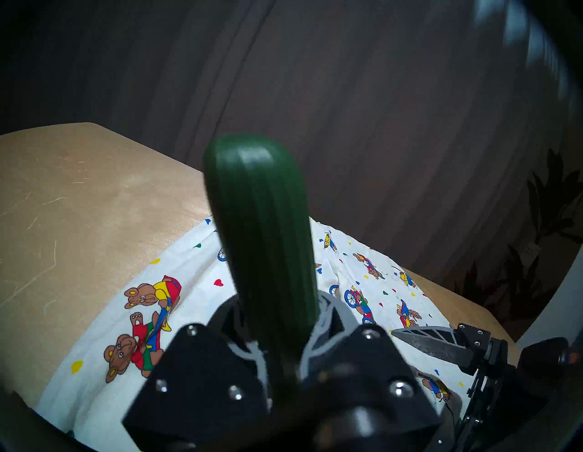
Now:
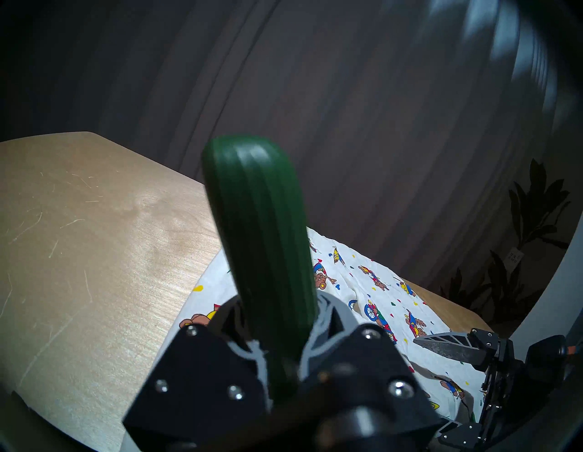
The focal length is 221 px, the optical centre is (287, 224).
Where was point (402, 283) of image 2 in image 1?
[402, 272]
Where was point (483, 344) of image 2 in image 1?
[470, 343]
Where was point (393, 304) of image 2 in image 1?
[385, 293]
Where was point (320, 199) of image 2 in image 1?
[328, 188]
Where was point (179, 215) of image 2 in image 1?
[161, 196]
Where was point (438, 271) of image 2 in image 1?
[452, 265]
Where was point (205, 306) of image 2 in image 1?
[154, 277]
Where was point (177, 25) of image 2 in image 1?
[181, 19]
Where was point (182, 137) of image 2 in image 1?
[189, 128]
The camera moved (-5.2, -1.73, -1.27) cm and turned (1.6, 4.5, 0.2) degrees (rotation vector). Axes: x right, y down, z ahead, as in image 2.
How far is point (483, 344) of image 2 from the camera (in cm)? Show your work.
Same point in image 1: (470, 343)
Lens distortion: too large to triangulate
Depth ≈ 18.7 cm
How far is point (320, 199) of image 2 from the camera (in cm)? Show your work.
Same point in image 1: (328, 188)
Lens distortion: small
Corrected for the turn = (328, 188) rotated by (-1.6, -4.5, -0.2) degrees = (310, 195)
Parallax in x = 310 - 320 = -10 px
Pixels from centre = 310 - 287 = 23 px
Depth = (focal length * move right - pixels from centre * move ahead) / parallax = (221 * (-5.2) - 23 * (-1.27)) / (-10) = (-1149.2 - (-29.21)) / (-10) = -1119.99 / (-10) = 112.0 cm
